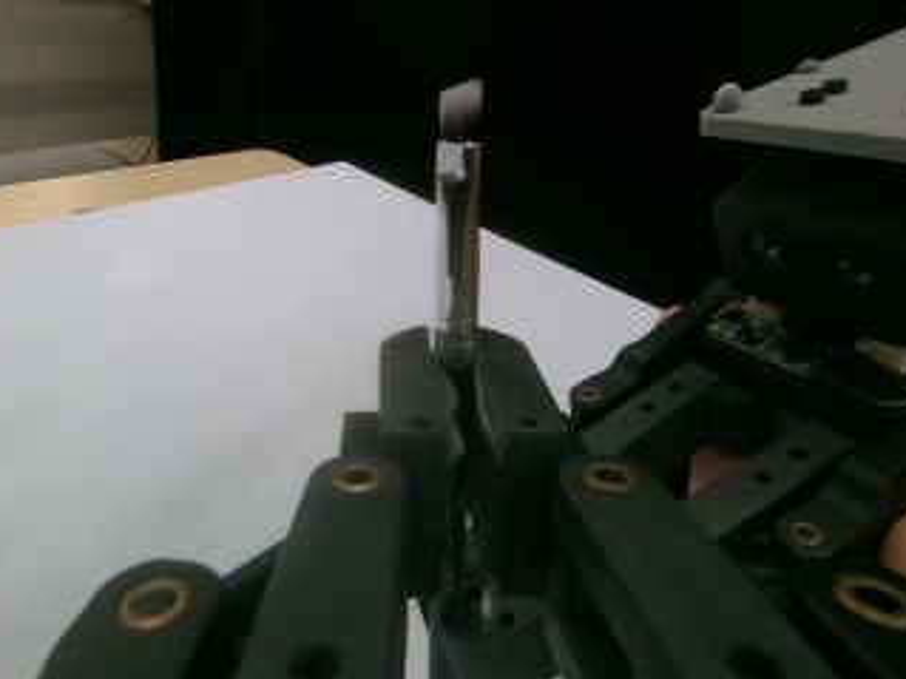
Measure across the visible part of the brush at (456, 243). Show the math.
Physical size ≈ 4.1 cm
Edge pixels: (454, 368), (459, 86)
Size in pixels = √((459 − 454)² + (368 − 86)²) = 282 px
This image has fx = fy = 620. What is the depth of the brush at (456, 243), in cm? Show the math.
Distance = focal length × physical size ÷ size in pixels = 620 × 4.1 ÷ 282 = 9.0 cm
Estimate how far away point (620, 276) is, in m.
1.007
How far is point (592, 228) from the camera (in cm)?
100.7
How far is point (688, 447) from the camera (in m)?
0.157
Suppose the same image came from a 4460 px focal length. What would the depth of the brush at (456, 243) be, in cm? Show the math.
Distance = focal length × physical size ÷ size in pixels = 4460 × 4.1 ÷ 282 = 64.8 cm
